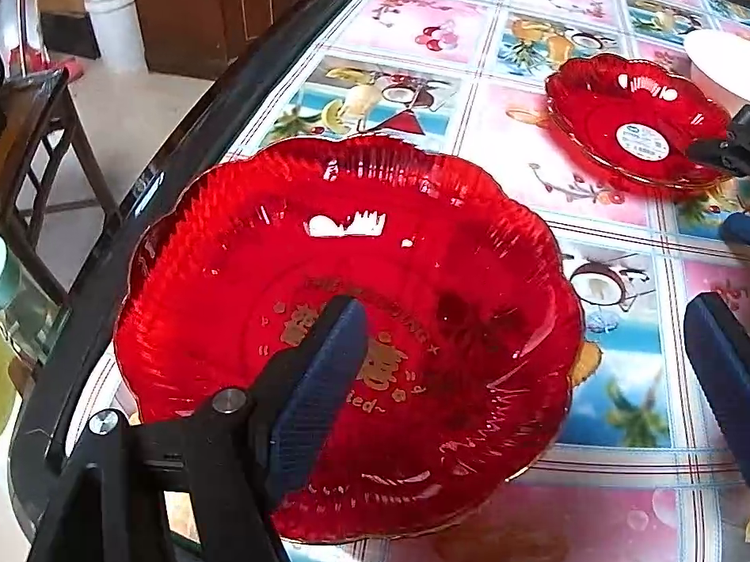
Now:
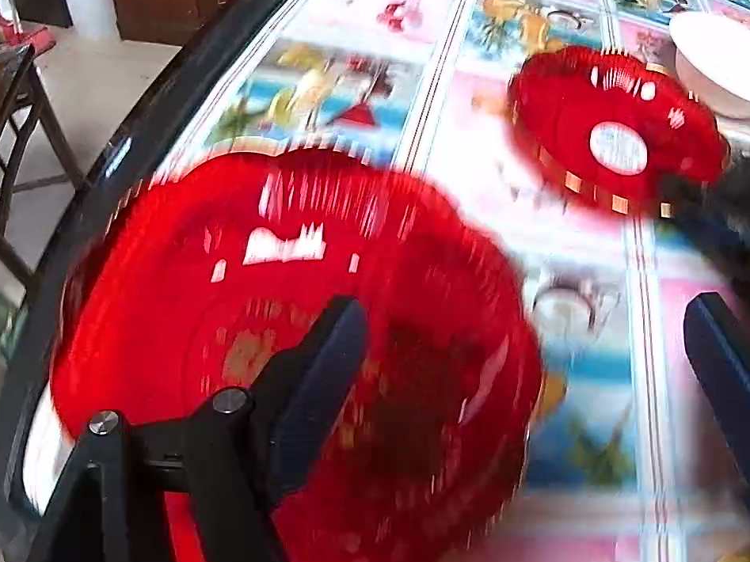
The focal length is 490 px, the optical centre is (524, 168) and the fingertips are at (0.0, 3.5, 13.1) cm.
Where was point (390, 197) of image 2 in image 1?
[441, 178]
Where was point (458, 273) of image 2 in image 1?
[504, 247]
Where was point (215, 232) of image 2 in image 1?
[277, 210]
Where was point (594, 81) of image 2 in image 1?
[621, 83]
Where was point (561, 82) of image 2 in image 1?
[591, 85]
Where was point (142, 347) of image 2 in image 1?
[203, 316]
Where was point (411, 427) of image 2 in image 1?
[456, 386]
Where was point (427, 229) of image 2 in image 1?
[475, 208]
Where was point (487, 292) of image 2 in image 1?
[531, 258]
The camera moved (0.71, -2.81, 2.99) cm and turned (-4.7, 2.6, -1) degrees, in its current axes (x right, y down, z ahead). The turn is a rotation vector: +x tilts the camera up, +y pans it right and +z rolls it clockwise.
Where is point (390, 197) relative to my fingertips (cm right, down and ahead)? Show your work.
In image 1: (441, 178)
Lens distortion: small
Without the rotation = (441, 178) rotated by (4.7, -2.6, 1) degrees = (418, 136)
Parallax in y = 136 - 197 = -61 px
Pixels from centre = 136 - 168 = -32 px
Depth = (focal length * move down - pixels from centre * move ahead) / parallax = (490 * (-2.81) - (-32) * 2.99) / (-61) = (-1376.9 - (-95.68)) / (-61) = -1281.22 / (-61) = 21.0 cm
Right of the camera: about -5.9 cm
Down from the camera: about 1.3 cm
Offset = (right, down, depth) - fingertips = (-5.9, 1.3, 21.0) - (0.0, 3.5, 13.1) = (-5.9, -2.2, 7.9) cm
Is that point where the fingertips would close? no
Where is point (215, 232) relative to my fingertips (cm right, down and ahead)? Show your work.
In image 1: (277, 210)
Lens distortion: too large to triangulate
Depth: about 21.3 cm
Right of the camera: about -15.9 cm
Down from the camera: about 3.3 cm
Offset = (right, down, depth) - fingertips = (-15.9, 3.3, 21.3) - (0.0, 3.5, 13.1) = (-15.9, -0.2, 8.2) cm
Is that point where the fingertips would close? no
